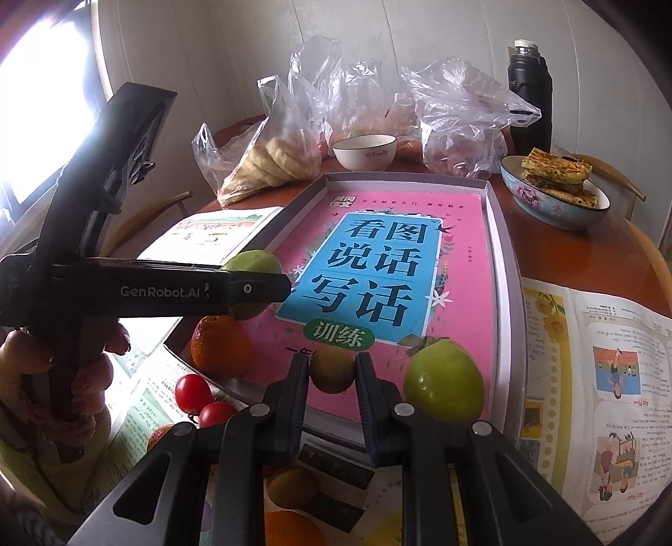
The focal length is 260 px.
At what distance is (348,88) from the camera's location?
0.354 metres

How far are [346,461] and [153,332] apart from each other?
0.778 feet

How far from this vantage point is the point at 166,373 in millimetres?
188

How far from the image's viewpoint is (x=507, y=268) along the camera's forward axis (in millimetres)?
165

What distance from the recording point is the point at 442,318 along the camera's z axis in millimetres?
169

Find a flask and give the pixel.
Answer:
(528,97)

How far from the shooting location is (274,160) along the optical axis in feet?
1.351

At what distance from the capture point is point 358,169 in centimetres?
39.7

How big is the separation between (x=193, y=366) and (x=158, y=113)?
0.156 meters

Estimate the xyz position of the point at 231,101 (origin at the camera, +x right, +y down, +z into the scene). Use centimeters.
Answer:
(-55.2, -103.7, 102.6)

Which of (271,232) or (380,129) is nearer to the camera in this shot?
(271,232)

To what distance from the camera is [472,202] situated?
26.6cm

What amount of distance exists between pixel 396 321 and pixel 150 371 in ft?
0.736

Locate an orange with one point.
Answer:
(290, 529)

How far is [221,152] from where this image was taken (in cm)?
38.5

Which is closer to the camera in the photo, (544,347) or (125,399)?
(544,347)

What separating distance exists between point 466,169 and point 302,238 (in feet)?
0.911

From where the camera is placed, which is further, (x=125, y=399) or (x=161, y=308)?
(x=125, y=399)

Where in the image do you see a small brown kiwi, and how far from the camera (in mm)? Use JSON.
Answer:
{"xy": [332, 368], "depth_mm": 111}

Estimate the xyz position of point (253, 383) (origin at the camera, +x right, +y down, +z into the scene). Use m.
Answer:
(-0.054, 0.060, 0.161)
